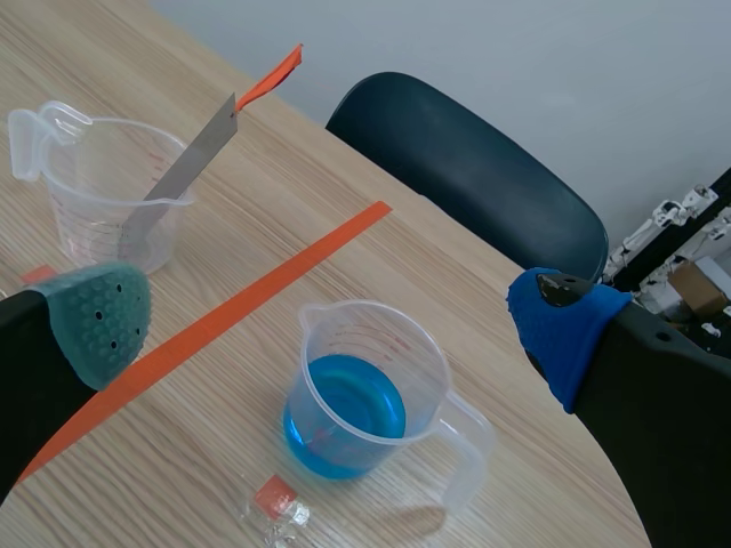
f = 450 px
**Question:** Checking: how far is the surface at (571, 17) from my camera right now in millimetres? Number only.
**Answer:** 1073

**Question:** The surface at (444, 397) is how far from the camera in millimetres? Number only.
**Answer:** 260

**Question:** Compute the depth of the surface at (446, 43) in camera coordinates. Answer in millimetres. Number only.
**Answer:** 1090

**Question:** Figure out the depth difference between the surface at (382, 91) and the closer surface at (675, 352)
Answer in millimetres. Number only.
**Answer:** 571

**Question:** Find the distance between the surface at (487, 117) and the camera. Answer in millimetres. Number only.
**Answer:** 1234

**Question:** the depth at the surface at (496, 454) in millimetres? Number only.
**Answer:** 348

